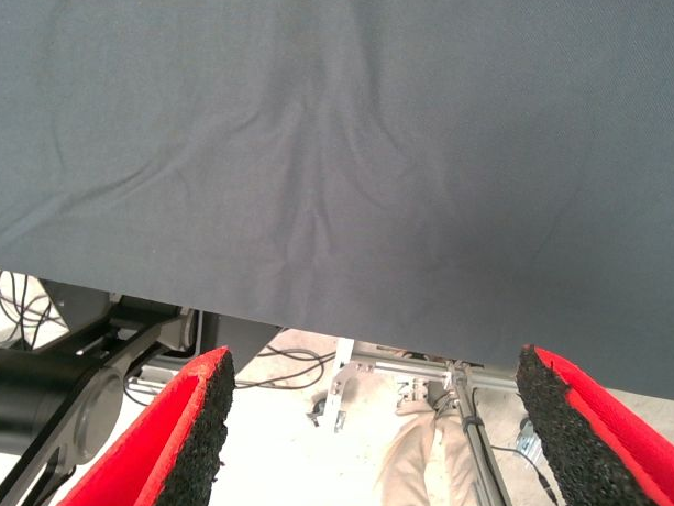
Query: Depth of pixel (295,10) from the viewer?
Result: 22.2 cm.
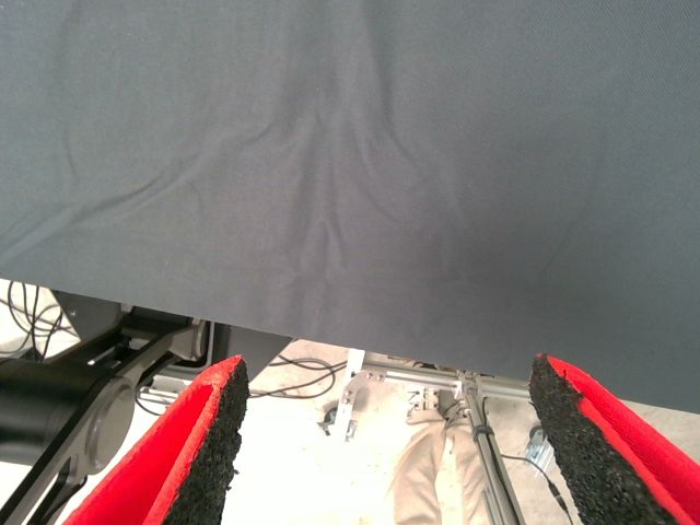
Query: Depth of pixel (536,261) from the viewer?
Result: 27.1 cm.
